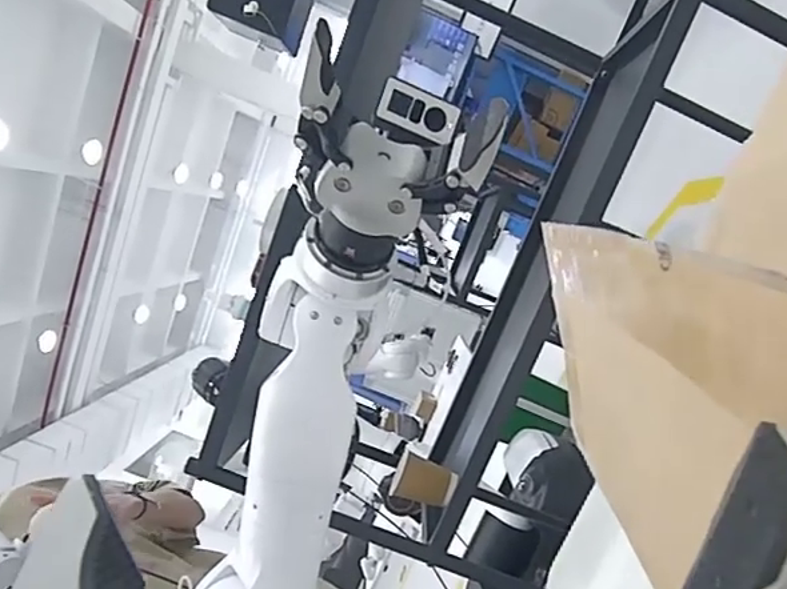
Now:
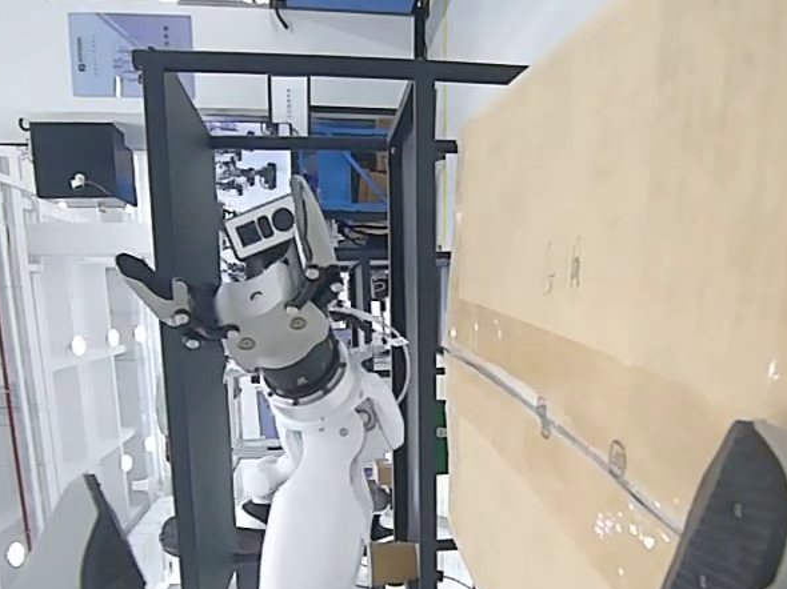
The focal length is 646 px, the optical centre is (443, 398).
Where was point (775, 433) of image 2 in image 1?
moved
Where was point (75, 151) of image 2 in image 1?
out of view
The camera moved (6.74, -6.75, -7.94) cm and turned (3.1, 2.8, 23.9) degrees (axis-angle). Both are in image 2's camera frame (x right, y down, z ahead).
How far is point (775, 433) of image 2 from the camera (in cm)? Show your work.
In image 1: it moved, so can't triangulate
Depth by eye ≈ 9.1 cm
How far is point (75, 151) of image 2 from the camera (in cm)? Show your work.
In image 1: out of view, so can't triangulate
Depth by eye ≈ 304.7 cm
